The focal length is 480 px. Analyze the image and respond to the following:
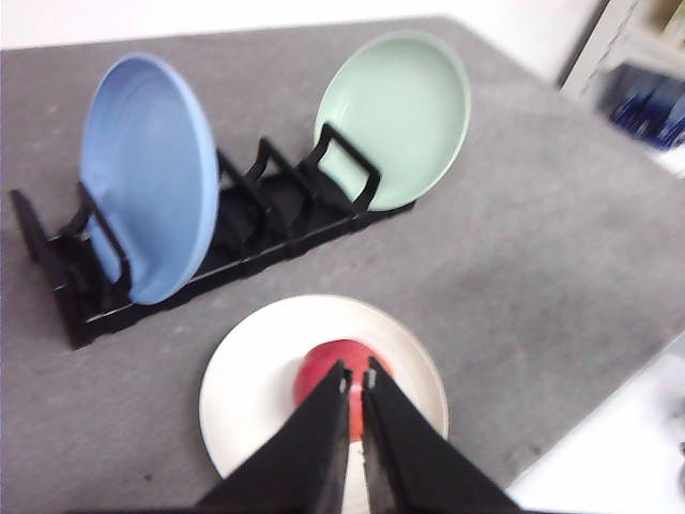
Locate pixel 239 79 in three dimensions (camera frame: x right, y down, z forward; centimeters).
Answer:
(-17.6, -26.5, 73.2)

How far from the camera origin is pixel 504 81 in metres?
0.94

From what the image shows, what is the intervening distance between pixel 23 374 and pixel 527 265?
52.7 cm

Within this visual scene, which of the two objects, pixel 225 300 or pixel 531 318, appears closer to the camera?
pixel 225 300

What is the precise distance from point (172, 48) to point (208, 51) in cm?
5.2

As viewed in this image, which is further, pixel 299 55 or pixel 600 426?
pixel 299 55

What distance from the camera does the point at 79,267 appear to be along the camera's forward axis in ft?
1.41

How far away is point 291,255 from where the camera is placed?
516 mm

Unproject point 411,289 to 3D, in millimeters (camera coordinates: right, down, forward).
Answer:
(61, 37, 532)

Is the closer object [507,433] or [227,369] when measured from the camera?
[227,369]

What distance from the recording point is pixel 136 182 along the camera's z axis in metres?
0.46

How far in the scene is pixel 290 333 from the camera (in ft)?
1.47

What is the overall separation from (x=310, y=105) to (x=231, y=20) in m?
0.24

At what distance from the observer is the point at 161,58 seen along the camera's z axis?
2.373 feet

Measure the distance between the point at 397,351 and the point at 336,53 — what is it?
1.991ft

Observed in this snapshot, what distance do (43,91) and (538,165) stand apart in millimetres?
698

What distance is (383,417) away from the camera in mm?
93

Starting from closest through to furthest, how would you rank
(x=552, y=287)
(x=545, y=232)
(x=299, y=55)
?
(x=552, y=287) → (x=545, y=232) → (x=299, y=55)

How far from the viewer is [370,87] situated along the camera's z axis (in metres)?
0.61

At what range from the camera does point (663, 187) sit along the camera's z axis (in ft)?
2.61

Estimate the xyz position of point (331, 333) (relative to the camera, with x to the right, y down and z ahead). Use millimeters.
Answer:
(-24, 73, 460)

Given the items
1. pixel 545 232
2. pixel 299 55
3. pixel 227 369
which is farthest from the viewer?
pixel 299 55

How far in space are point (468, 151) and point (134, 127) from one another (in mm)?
481
